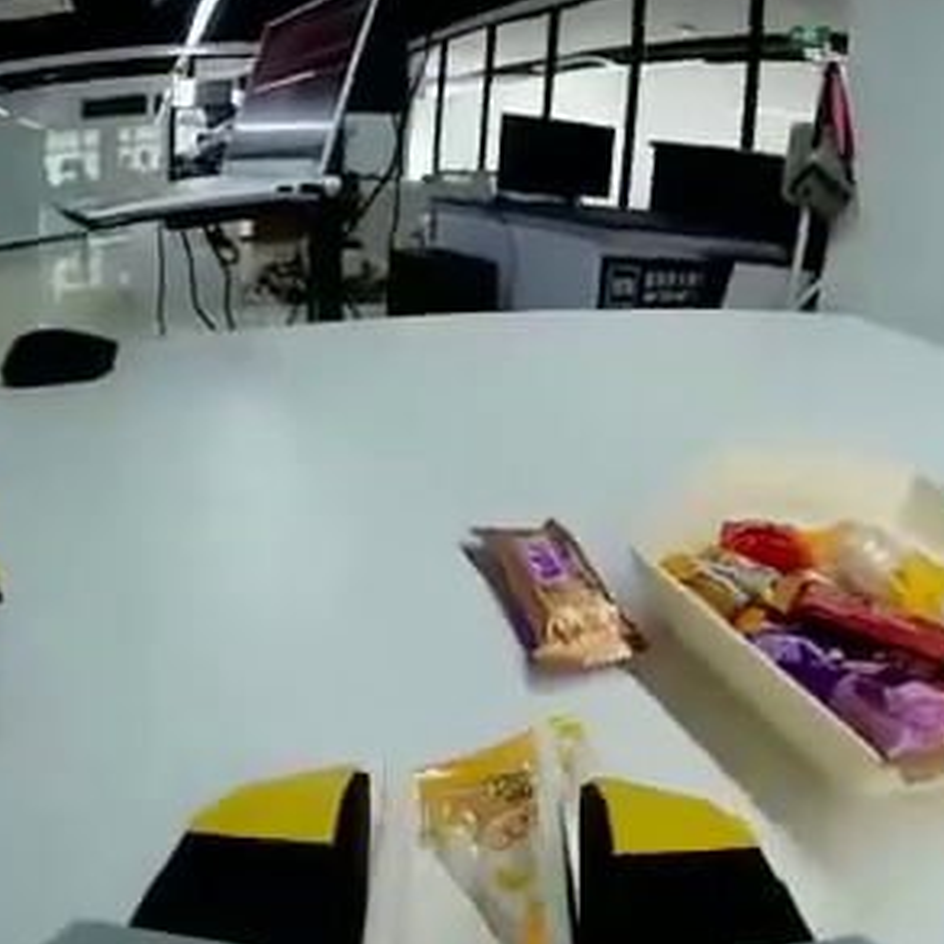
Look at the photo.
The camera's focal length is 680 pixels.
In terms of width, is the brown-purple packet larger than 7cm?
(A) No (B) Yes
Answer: A
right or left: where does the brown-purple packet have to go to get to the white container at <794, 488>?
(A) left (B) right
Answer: B
